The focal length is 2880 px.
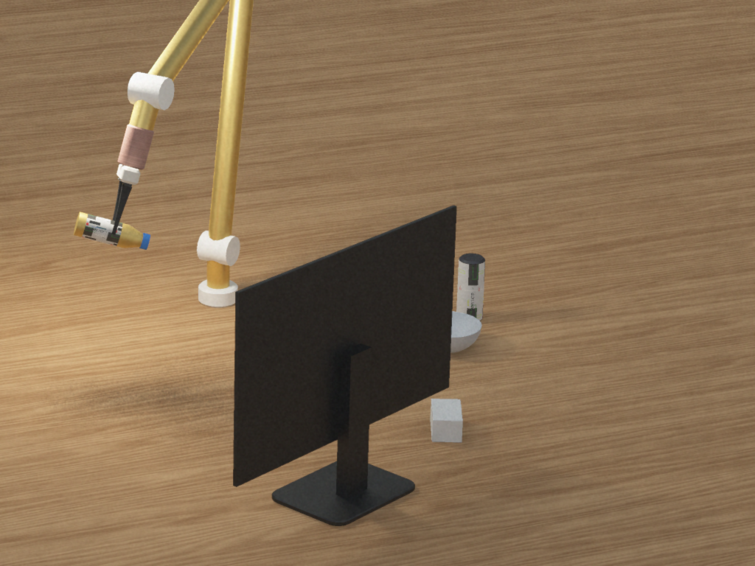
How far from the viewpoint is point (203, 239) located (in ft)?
18.99

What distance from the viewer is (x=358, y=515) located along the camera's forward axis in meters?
4.95

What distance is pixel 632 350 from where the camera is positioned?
5674 millimetres

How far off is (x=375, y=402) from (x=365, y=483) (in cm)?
14.3

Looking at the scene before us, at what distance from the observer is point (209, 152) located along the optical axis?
6.69 metres

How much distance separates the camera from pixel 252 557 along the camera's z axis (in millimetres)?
4806

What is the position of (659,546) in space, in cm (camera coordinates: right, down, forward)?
(47.9, 44.8, 488.8)

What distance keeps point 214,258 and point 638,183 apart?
1.23 m

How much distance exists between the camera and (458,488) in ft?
16.65

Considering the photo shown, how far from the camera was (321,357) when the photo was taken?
16.005 ft

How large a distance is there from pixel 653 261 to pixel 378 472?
1.24m

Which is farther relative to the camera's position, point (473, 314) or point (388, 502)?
point (473, 314)

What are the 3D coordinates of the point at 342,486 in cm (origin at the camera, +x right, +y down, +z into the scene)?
(-6.1, 35.3, 499.7)

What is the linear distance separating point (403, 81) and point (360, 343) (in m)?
2.36

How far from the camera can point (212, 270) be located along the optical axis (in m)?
5.80

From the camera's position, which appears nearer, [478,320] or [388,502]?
[388,502]

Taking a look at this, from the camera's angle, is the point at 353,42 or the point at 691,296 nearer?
the point at 691,296
